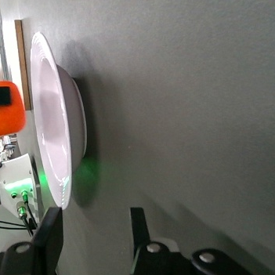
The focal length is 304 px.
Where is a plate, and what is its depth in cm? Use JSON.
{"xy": [56, 128], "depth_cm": 43.9}
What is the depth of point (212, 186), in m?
0.154
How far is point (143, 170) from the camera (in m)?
0.224
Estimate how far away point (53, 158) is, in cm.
43.8
